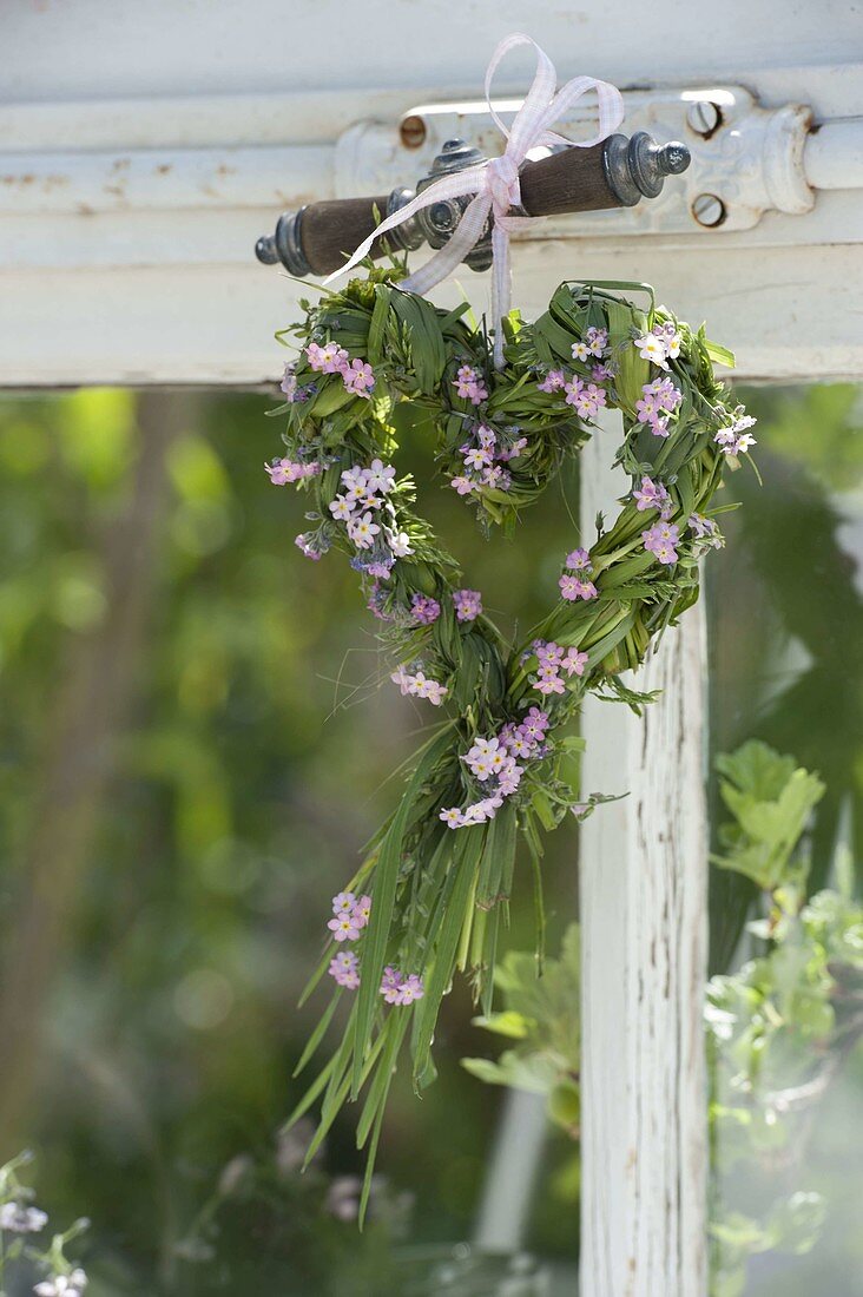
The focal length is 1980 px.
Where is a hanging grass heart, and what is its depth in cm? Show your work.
Location: (449, 631)
Edges: (371, 1163), (559, 287)
Span in pixels = √((559 − 371)² + (1163 − 287)²) = 896 px
Real span ≈ 22.0 cm
Distance = focal length × real span ÷ span in pixels = 1980 × 22.0 ÷ 896 = 48.6 cm
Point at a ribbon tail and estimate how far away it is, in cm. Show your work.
Location: (500, 288)
Edges: (499, 368), (501, 225)
Span in pixels = √((501 − 499)² + (368 − 225)²) = 143 px
Real span ≈ 3.6 cm
Distance = focal length × real span ÷ span in pixels = 1980 × 3.6 ÷ 143 = 49.8 cm
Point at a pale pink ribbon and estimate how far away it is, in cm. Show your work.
Location: (499, 178)
Edges: (423, 293), (574, 77)
Span in pixels = √((574 − 423)² + (293 − 77)²) = 264 px
Real span ≈ 6.5 cm
Distance = focal length × real span ÷ span in pixels = 1980 × 6.5 ÷ 264 = 48.8 cm
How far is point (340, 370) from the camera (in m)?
0.476
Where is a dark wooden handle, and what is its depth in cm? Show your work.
Location: (537, 198)
Edges: (300, 241), (604, 176)
Span in pixels = √((604 − 300)² + (241 − 176)²) = 311 px
Real span ≈ 7.9 cm
Distance = focal length × real span ÷ span in pixels = 1980 × 7.9 ÷ 311 = 50.3 cm
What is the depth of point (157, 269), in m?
0.620
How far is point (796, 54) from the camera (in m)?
0.556
